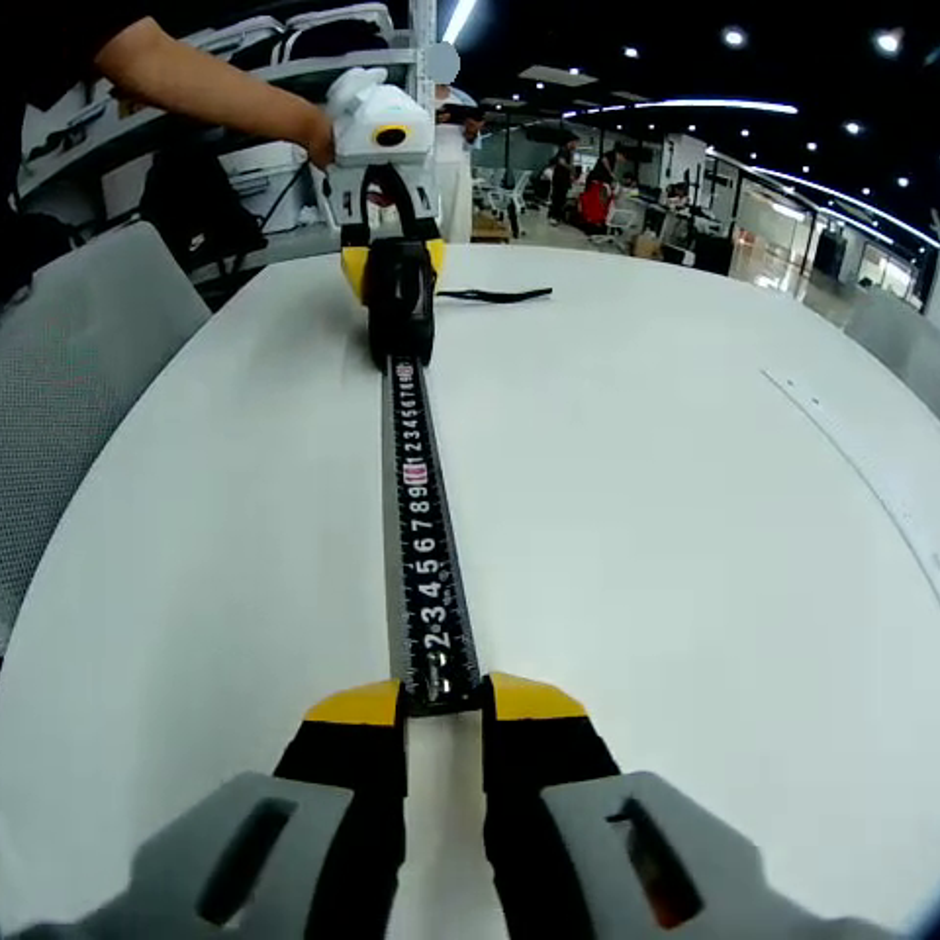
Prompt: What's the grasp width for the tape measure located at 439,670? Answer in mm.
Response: Probably around 26 mm.

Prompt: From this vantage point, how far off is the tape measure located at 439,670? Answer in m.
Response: Estimated at 0.118 m.

